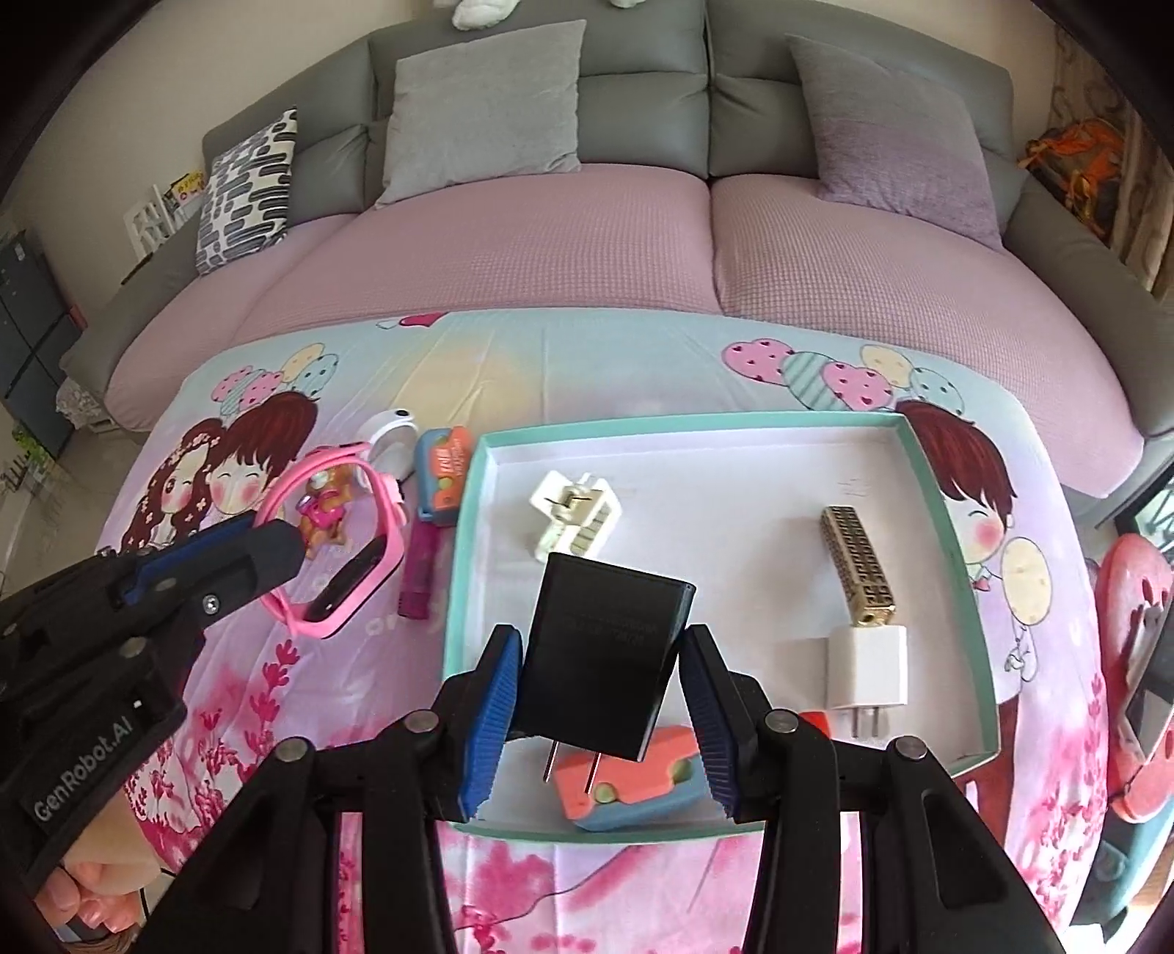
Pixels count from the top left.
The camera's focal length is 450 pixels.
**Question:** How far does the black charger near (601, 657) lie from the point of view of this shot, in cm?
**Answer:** 11.3 cm.

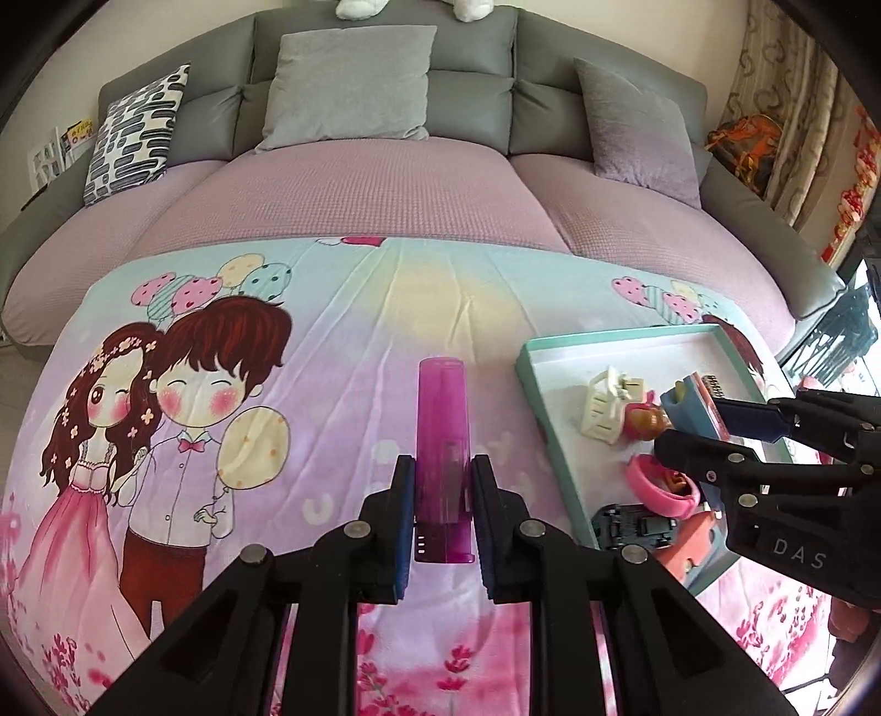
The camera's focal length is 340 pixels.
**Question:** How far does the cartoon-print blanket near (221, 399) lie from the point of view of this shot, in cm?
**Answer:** 22.8 cm.

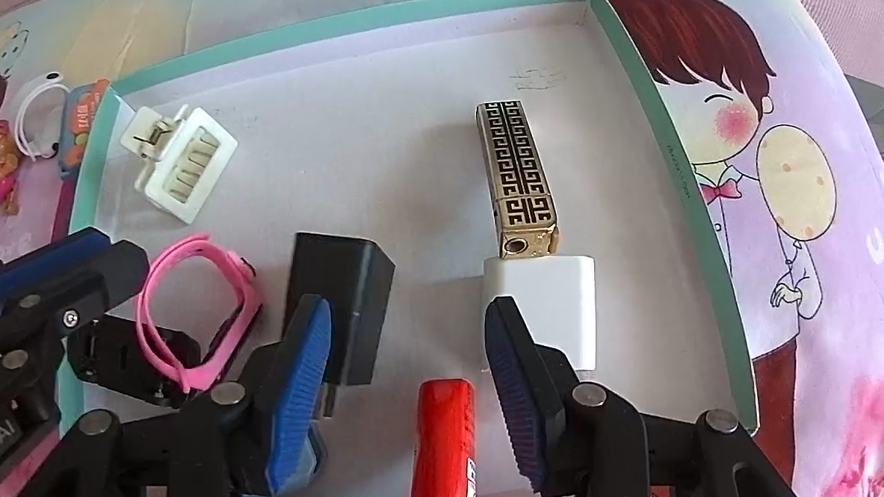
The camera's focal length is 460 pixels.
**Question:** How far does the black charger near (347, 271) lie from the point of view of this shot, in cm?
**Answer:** 15.3 cm.

